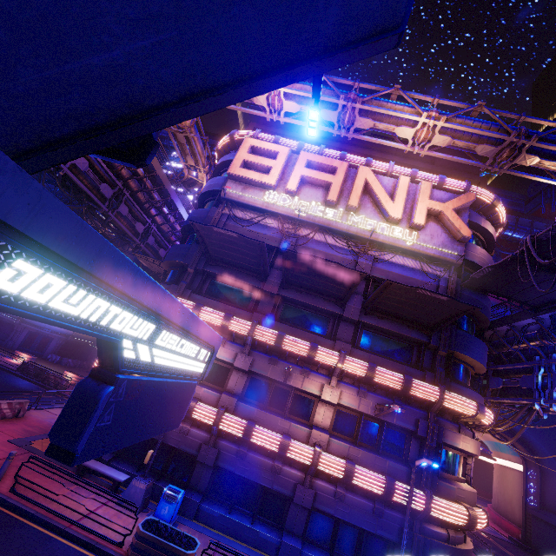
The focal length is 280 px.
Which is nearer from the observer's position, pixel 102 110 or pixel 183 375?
pixel 102 110

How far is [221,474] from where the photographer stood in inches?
558

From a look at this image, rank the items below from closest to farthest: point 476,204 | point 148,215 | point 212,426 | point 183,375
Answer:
point 183,375 → point 212,426 → point 476,204 → point 148,215

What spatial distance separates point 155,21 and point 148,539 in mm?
13575

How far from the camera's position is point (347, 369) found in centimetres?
1460

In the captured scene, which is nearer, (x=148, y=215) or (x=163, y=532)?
(x=163, y=532)

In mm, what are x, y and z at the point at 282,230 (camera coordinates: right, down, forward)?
(306, -3036, 17828)

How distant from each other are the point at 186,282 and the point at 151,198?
1166 centimetres

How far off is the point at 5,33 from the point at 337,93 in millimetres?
19307

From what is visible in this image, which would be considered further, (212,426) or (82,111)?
(212,426)

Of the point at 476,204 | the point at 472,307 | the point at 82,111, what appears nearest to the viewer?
the point at 82,111

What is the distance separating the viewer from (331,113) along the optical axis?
18.3 metres

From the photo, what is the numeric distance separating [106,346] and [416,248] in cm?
1742

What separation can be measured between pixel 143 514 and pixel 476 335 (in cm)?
2090

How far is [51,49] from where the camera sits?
199cm

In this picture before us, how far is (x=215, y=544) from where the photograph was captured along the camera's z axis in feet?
31.6

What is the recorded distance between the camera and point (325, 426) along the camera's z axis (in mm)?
14617

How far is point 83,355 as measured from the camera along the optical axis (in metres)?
41.2

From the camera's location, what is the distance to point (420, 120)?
16734mm

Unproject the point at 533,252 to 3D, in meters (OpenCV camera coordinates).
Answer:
(10.12, -1.01, 10.99)

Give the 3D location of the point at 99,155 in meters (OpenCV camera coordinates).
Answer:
(-2.28, -1.56, 3.55)

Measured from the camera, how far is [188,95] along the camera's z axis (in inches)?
105

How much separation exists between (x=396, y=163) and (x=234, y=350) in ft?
63.3
